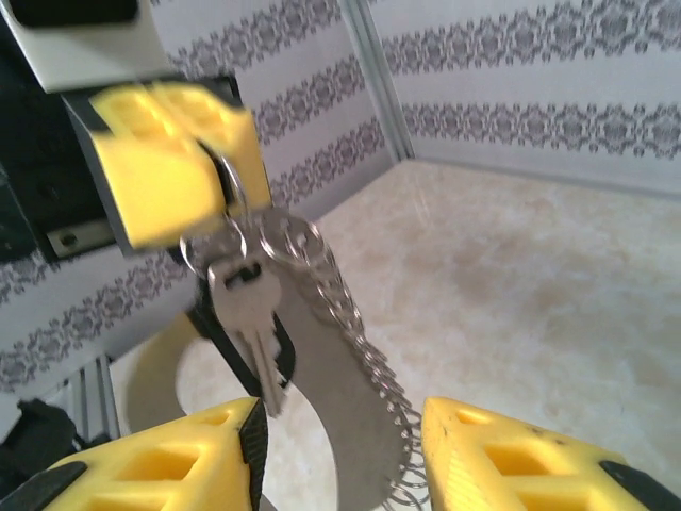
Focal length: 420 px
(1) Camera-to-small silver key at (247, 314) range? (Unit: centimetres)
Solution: 12.2
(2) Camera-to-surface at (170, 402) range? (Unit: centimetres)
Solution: 57.2
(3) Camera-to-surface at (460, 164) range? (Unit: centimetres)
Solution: 83.3
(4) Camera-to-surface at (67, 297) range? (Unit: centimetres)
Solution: 68.9
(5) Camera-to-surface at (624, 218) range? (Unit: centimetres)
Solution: 52.0
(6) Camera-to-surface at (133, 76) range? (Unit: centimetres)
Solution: 17.7
